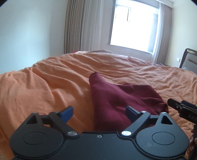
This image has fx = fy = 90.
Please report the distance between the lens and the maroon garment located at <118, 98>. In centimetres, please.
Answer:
23.4
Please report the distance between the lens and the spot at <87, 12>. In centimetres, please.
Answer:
204.1
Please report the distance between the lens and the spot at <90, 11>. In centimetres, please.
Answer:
202.7
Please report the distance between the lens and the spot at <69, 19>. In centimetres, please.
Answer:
215.2
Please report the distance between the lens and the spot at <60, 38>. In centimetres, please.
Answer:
223.5
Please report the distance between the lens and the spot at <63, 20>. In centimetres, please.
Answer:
205.1
